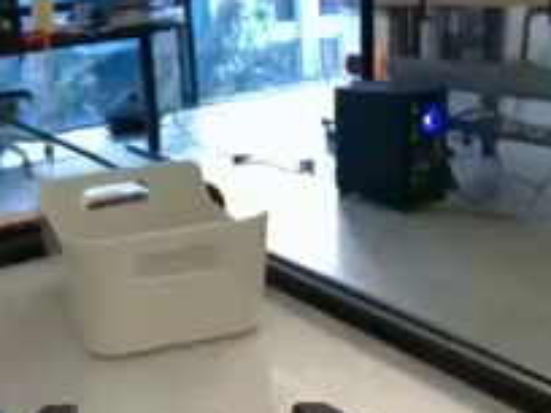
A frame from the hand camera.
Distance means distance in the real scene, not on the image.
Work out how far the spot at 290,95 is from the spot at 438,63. 1.2 m.
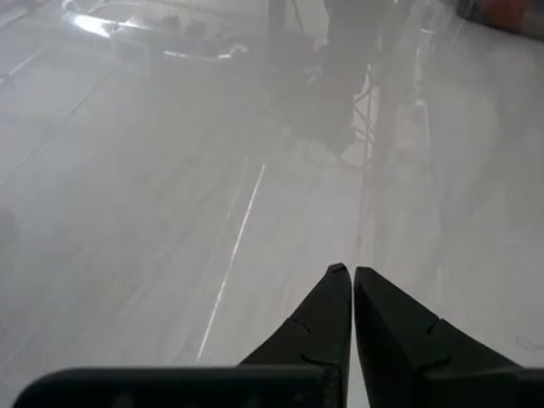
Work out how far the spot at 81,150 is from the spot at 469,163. 0.2 m.
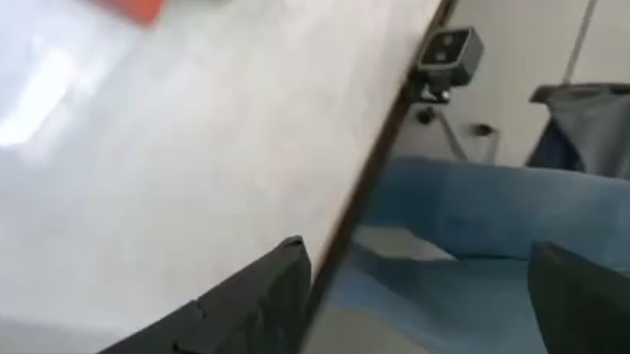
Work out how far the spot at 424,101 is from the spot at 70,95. 0.3 m.
